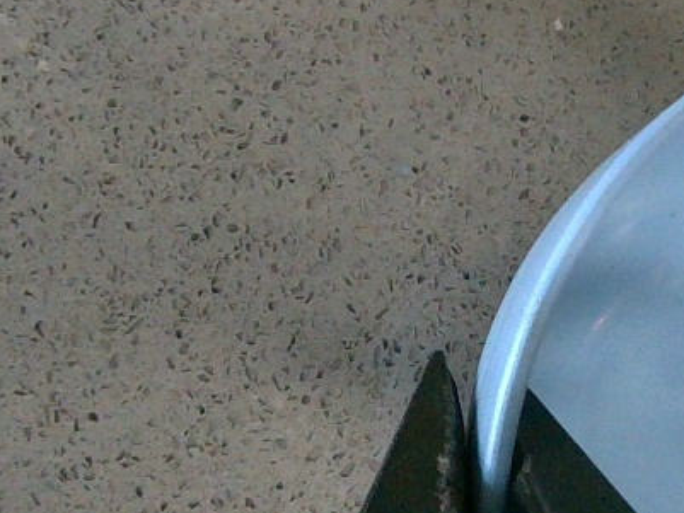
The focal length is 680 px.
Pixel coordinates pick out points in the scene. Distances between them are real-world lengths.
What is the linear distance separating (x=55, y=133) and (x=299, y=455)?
0.313ft

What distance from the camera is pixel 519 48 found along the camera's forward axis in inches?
7.10

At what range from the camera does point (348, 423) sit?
0.160 meters

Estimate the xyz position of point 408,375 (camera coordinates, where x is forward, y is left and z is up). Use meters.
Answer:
(0.163, -0.016, -0.028)

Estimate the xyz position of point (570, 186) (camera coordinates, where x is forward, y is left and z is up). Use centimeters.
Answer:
(17.4, -6.0, 1.8)

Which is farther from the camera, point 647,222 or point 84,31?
point 84,31

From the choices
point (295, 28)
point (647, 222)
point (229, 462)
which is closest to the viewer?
point (647, 222)

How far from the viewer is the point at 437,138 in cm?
17.4

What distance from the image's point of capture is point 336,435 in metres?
0.159

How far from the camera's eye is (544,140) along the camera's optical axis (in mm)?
176

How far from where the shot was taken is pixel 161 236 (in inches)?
6.46

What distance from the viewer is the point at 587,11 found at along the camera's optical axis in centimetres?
18.4

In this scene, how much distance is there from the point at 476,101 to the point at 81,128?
99 millimetres

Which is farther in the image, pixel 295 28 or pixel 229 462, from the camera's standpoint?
pixel 295 28

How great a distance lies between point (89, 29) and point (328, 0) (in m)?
0.061

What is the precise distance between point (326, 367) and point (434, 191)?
0.051m

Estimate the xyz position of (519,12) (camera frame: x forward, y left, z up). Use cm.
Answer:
(18.3, -4.9, 6.7)

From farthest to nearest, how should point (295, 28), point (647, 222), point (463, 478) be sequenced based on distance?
point (295, 28) > point (647, 222) > point (463, 478)

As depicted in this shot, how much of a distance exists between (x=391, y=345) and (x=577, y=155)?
0.232 feet

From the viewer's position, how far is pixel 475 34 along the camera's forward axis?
180 millimetres

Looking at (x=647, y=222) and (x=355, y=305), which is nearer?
(x=647, y=222)

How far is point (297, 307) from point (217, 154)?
4.3 centimetres

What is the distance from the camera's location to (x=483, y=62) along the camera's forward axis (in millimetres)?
179
